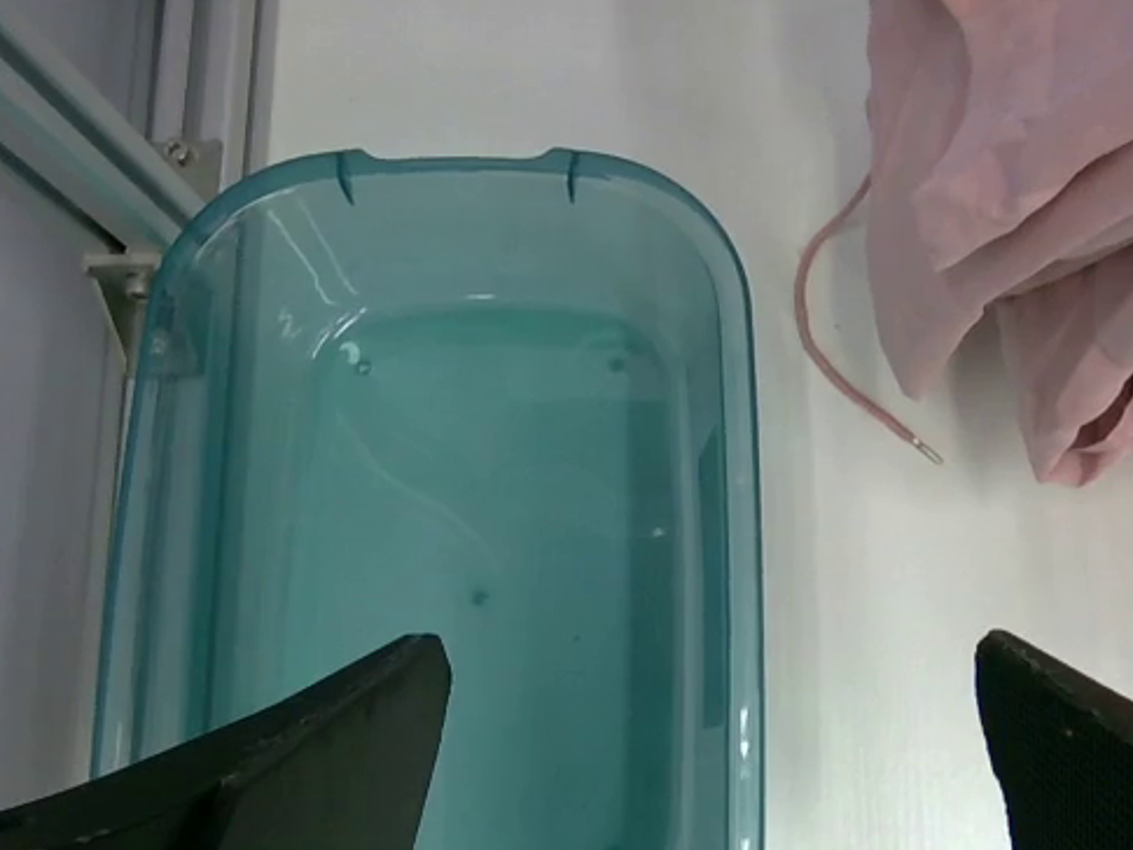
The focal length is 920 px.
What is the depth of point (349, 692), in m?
0.116
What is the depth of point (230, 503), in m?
0.424
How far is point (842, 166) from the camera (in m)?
0.487
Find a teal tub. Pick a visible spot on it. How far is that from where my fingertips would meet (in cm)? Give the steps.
Where the fingertips would meet: pixel (702, 656), depth ~ 14.9 cm
Teal tub: pixel (288, 281), depth ~ 42.7 cm
Forward = object depth - fingertip depth = 42.7 - 14.9 = 27.8 cm
Right of the fingertips ~ -19.3 cm
Down from the fingertips ~ -14.0 cm
Distance = sqrt(forward**2 + right**2 + down**2) = sqrt(27.8**2 + (-19.3)**2 + (-14.0)**2) = 36.6 cm
